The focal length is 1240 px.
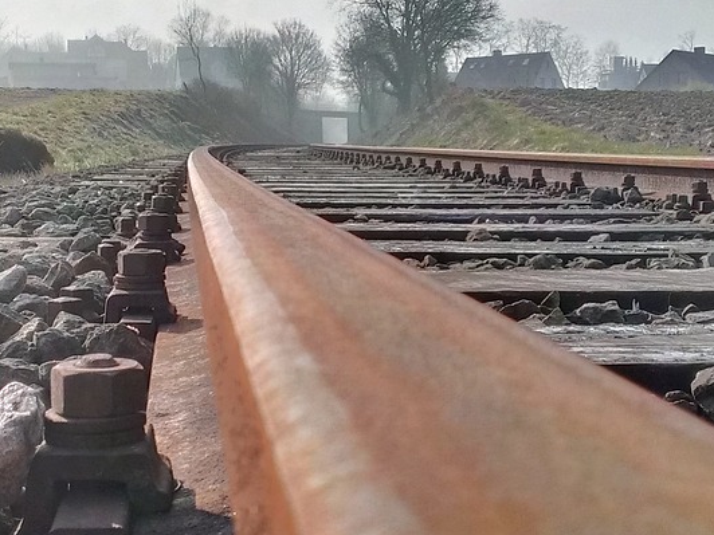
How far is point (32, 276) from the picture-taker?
13.7 feet

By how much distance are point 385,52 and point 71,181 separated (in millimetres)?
51069

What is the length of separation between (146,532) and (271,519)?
0.89 meters

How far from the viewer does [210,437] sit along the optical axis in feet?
5.60

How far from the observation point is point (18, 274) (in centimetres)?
387

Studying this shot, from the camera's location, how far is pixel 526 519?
41 cm

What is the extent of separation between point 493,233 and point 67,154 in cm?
2125

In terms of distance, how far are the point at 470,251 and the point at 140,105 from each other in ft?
165

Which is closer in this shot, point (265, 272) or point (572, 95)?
point (265, 272)

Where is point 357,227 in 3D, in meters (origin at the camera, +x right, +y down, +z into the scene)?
(0.00, -0.16, 4.88)

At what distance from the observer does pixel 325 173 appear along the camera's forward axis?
11.1 meters

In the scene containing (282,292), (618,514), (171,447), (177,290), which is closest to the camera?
(618,514)

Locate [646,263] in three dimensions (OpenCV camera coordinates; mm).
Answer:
(973, -14, 4205)

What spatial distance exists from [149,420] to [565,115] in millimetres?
32426

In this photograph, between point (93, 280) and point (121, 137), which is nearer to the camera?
point (93, 280)

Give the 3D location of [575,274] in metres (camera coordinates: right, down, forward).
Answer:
(0.63, 0.02, 3.63)

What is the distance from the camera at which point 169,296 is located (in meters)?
2.95

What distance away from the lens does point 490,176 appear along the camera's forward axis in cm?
947

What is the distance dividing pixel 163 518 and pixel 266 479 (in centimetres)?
90

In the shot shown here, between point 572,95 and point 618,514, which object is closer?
point 618,514

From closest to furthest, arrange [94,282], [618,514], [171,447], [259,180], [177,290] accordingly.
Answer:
1. [618,514]
2. [171,447]
3. [177,290]
4. [94,282]
5. [259,180]

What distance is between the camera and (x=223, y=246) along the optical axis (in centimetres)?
151

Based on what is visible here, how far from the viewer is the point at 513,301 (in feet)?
10.1
